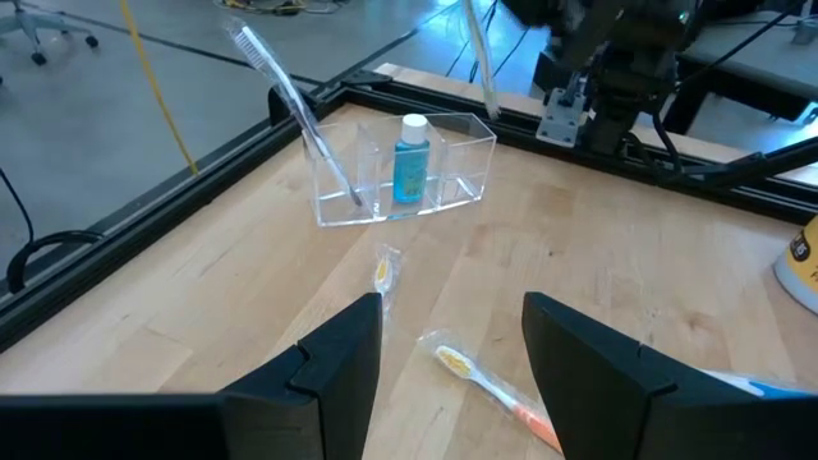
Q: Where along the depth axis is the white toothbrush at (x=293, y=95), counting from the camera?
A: approximately 0.362 metres
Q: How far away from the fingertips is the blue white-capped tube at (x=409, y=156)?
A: approximately 0.299 metres
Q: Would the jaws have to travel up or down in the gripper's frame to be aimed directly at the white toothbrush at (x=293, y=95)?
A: up
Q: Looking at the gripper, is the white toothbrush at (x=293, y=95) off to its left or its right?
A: left
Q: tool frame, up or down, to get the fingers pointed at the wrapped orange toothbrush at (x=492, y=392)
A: down
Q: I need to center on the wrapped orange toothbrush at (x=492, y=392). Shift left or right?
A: right
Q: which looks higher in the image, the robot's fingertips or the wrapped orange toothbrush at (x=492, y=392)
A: the robot's fingertips
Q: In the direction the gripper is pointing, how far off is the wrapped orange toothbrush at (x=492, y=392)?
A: approximately 0.136 metres
